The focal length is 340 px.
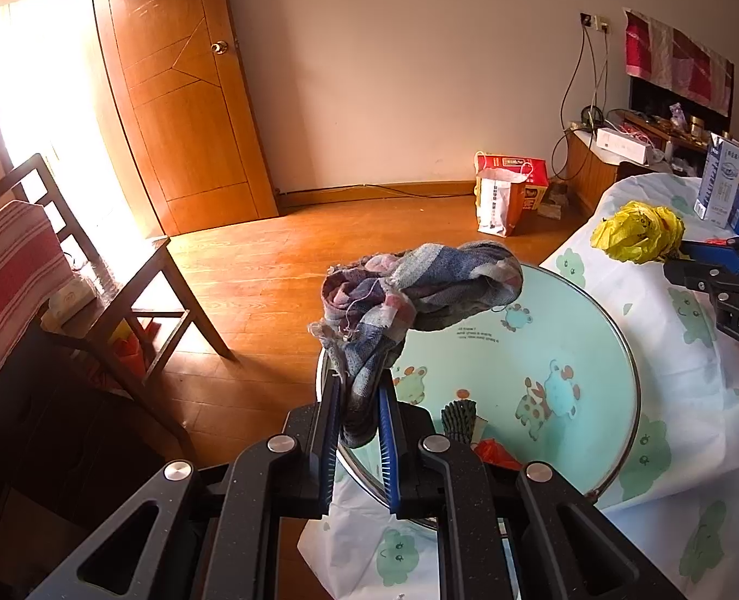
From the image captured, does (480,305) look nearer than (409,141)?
Yes

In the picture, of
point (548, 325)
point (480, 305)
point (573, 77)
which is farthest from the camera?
point (573, 77)

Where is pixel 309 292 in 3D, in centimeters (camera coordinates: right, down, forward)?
(-22.6, -2.8, 125.4)

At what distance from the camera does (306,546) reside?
13.27 inches

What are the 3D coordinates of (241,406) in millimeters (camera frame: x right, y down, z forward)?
(-375, 315, 905)

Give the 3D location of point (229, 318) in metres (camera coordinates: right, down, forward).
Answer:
(-0.528, 0.070, 1.197)

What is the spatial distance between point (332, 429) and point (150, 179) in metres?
2.080

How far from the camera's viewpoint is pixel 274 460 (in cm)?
6.9

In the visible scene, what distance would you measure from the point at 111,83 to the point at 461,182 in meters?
2.028

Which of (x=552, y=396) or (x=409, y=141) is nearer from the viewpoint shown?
(x=552, y=396)

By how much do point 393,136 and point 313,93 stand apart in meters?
0.454

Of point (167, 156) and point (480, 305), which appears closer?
point (480, 305)

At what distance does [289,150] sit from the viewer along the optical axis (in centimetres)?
159.6

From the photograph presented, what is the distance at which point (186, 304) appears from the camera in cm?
88.6

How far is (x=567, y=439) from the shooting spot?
248mm

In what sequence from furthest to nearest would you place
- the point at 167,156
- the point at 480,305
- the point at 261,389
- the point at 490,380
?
the point at 167,156
the point at 261,389
the point at 490,380
the point at 480,305

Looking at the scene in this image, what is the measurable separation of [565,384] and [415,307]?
0.235m

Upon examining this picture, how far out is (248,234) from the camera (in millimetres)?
1652

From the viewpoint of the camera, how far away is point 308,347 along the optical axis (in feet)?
3.461

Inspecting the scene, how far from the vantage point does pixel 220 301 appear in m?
1.285

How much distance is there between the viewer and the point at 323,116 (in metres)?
1.478

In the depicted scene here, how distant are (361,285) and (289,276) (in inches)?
49.74

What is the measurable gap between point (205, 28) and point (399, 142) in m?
1.140
